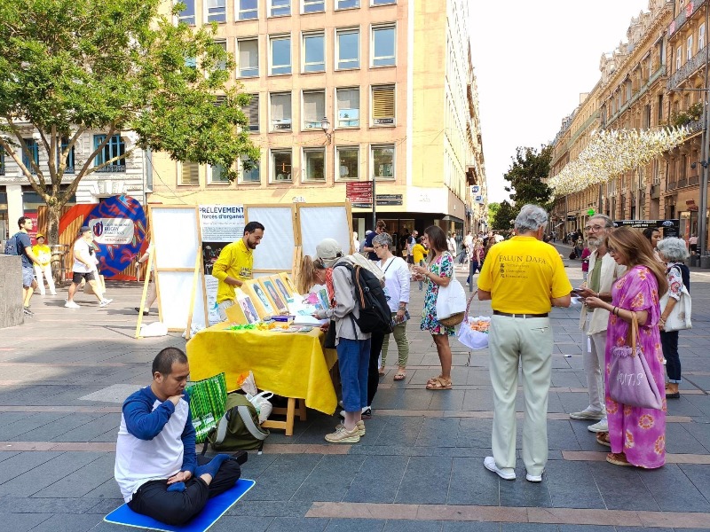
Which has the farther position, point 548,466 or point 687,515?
point 548,466

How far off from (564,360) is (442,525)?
16.1 feet

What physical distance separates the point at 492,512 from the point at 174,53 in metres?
17.6

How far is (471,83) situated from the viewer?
204ft

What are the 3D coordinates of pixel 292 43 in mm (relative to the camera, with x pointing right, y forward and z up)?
(-3248, 30625, 11542)

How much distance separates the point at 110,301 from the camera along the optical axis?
49.1 ft

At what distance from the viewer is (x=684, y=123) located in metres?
33.2

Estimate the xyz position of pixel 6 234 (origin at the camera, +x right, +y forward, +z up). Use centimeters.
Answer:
(-2046, 3466, 185)

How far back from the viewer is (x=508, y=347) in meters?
4.06

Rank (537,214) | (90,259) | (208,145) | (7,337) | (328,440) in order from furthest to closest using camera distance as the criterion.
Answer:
(208,145), (90,259), (7,337), (328,440), (537,214)

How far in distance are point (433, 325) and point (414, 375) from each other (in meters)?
1.02

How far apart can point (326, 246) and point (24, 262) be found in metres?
10.9

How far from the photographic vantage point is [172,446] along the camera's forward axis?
3.66 metres

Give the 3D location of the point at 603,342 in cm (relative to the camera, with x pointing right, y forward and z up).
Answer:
(212, 502, -65)

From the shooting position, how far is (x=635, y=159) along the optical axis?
30.7m

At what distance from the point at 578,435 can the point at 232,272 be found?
439 centimetres

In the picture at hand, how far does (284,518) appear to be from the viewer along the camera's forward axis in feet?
12.0

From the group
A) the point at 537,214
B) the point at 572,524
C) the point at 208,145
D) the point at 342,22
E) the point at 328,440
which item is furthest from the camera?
the point at 342,22

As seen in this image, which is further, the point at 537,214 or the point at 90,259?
the point at 90,259

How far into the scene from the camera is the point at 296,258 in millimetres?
8891

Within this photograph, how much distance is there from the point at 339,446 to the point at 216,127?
1576 cm

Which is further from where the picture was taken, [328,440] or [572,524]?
[328,440]

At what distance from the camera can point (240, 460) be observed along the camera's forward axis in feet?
14.0
